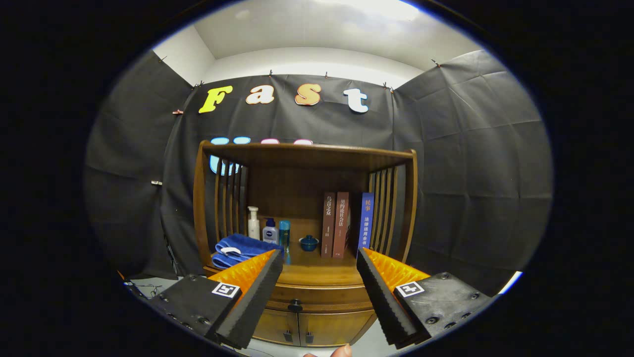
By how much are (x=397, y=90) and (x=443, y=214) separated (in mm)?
1421

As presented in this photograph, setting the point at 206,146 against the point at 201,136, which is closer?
the point at 206,146

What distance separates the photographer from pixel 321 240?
69.2cm

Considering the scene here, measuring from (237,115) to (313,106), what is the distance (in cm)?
67.8

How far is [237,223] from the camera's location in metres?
0.599

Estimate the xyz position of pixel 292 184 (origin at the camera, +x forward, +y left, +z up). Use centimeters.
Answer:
(71.9, 12.8, 0.1)

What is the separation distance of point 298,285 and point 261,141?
1.149 meters

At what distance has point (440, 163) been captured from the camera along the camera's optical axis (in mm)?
794

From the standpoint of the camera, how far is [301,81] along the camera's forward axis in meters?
1.287

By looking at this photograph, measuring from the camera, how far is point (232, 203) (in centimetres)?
55.8

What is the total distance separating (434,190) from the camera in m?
0.815

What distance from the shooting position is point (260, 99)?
1.226 meters

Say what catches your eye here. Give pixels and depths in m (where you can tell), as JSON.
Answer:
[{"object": "brown wooden cabinet", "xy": [307, 163]}, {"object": "small dark knob", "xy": [295, 305], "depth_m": 0.303}, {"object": "small blue lidded bowl", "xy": [308, 243], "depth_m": 0.574}, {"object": "folded blue towel", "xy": [237, 248], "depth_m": 0.409}, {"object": "countertop", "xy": [317, 270], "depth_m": 0.435}]

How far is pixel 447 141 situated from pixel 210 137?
178.0cm

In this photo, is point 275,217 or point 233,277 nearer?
point 233,277

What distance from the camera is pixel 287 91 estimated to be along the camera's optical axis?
4.108 feet

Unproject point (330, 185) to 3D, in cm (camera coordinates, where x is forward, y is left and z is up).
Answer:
(72.2, -4.1, -0.1)

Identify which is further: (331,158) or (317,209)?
(317,209)
